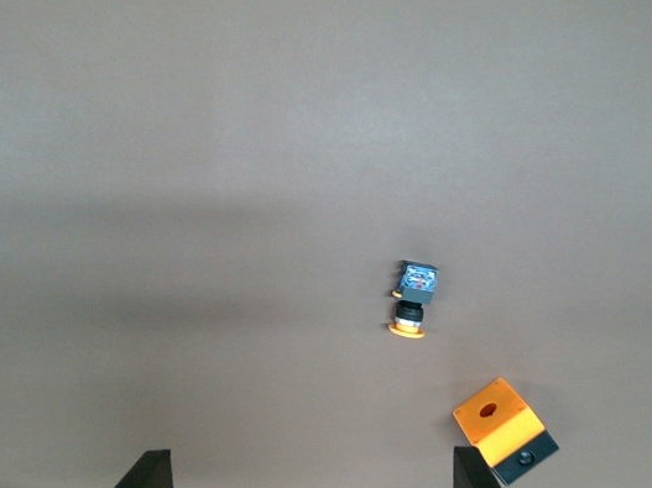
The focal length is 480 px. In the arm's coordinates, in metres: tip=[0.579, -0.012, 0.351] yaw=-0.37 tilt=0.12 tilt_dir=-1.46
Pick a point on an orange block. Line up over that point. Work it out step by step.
Orange block: pixel (505, 426)
Where the gripper would land: (312, 267)
Error right in the picture ≈ 0.192 m
Error up in the picture ≈ -0.159 m
Picture right, in the arm's axes = (cos(yaw), sin(yaw)) = (cos(-0.37), sin(-0.37)) = (0.932, -0.362)
Picture up, in the arm's axes = (-sin(yaw), cos(yaw)) = (0.362, 0.932)
Move = error right * picture right + error up * picture up = 0.192 * (0.932, -0.362) + (-0.159) * (0.362, 0.932) = (0.121, -0.218) m
Target = tip + move = (0.579, -0.012) + (0.121, -0.218) = (0.700, -0.230) m
Distance to move = sqrt(0.121^2 + (-0.218)^2) = 0.249 m
Lined up before the move (within 0.02 m)? 0.249 >= 0.02, so no
